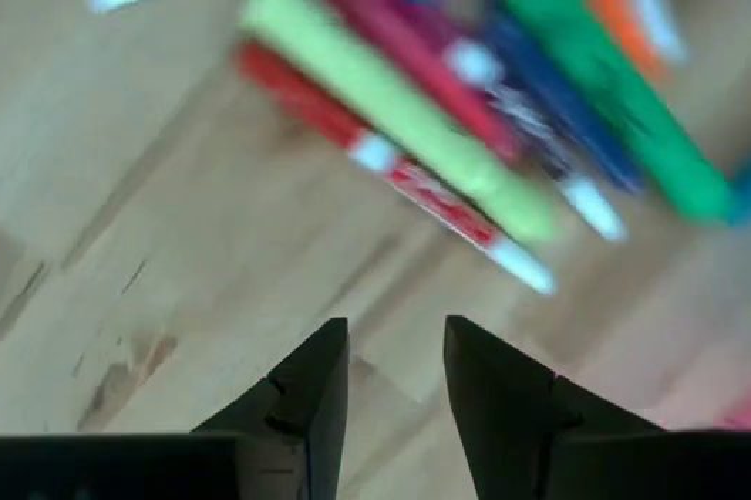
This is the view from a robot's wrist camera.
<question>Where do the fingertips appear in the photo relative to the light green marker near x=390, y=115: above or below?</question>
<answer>below</answer>
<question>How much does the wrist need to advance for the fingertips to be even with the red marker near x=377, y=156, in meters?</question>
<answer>0.058 meters</answer>
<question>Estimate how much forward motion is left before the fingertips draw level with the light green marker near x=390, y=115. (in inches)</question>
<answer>2.3 inches</answer>
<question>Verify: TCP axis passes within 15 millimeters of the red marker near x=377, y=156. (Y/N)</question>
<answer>N</answer>
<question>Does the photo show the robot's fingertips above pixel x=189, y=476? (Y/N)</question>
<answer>Y</answer>
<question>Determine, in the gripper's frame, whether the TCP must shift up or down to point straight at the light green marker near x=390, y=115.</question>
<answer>up</answer>
